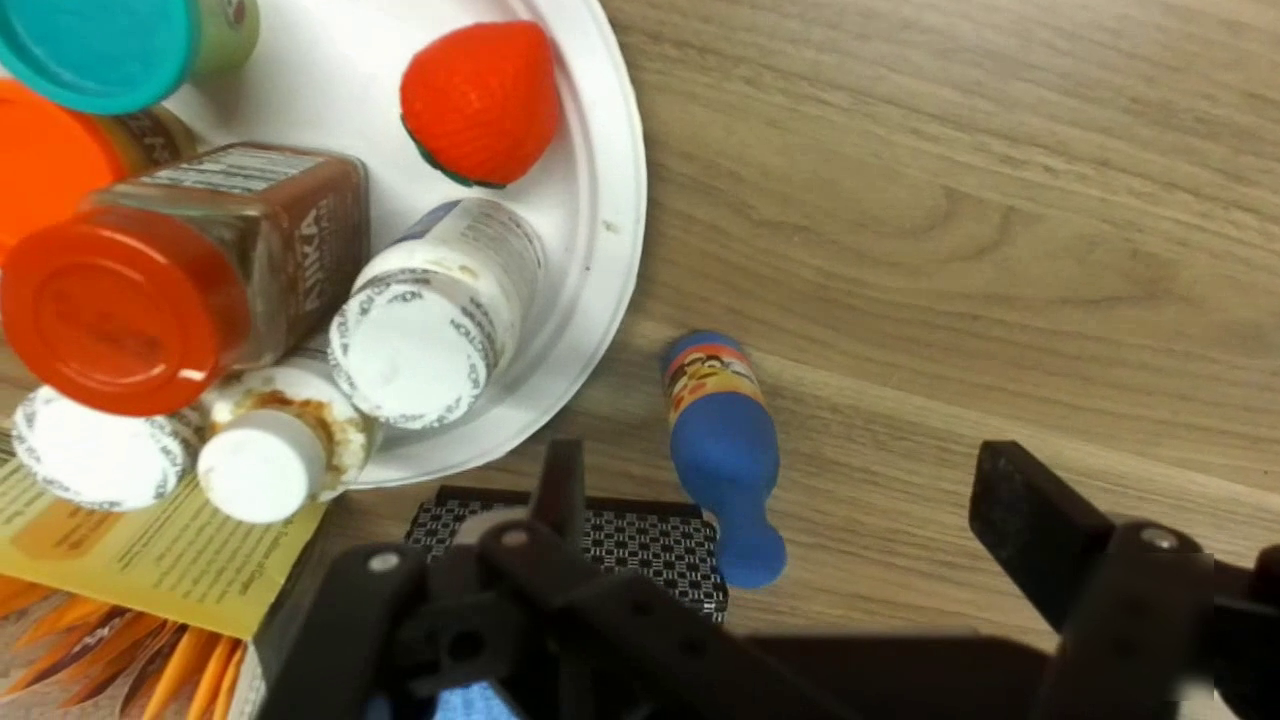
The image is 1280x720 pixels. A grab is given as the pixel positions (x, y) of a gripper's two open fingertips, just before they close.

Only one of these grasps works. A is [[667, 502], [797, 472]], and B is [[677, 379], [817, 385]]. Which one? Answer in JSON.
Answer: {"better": "A", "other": "misses"}

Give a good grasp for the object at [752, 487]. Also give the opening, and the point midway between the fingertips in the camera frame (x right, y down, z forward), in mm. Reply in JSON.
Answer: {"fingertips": [[643, 468], [828, 495]], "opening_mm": 53, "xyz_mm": [26, 33, 204]}

